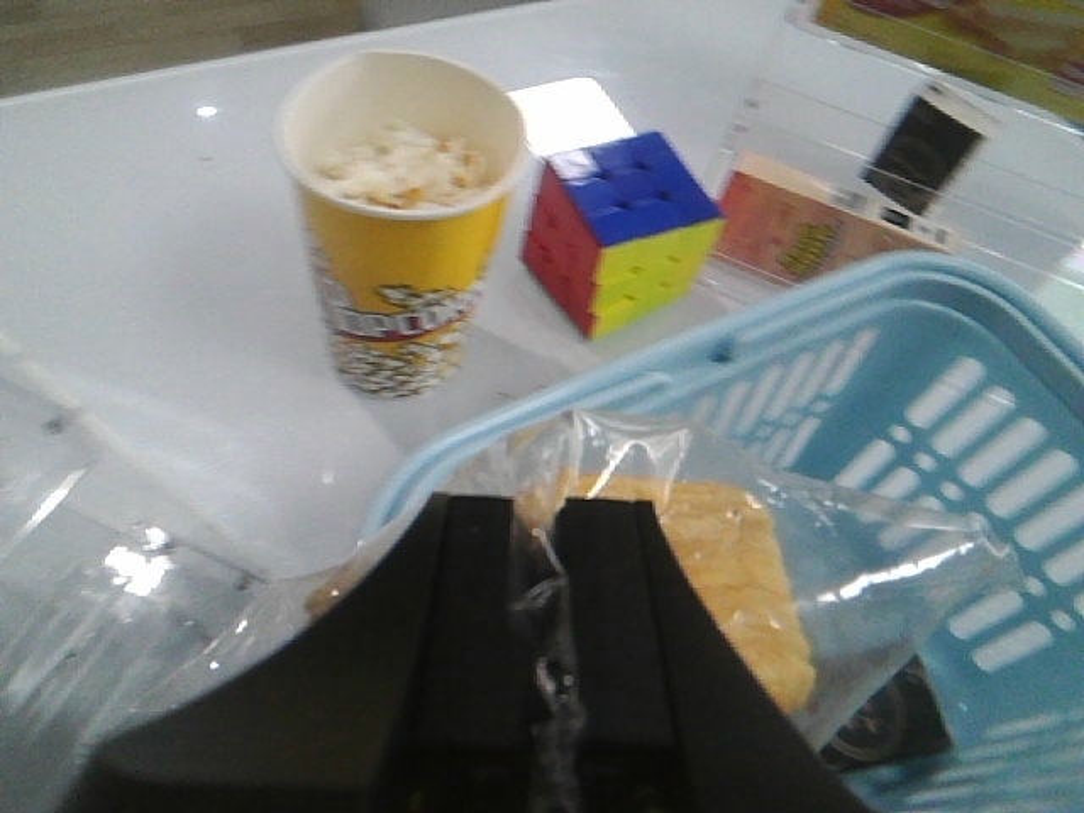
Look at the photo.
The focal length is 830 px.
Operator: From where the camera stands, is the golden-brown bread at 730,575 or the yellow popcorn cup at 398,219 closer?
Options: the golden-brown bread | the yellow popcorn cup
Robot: the golden-brown bread
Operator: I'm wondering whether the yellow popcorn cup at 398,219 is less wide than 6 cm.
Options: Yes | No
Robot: No
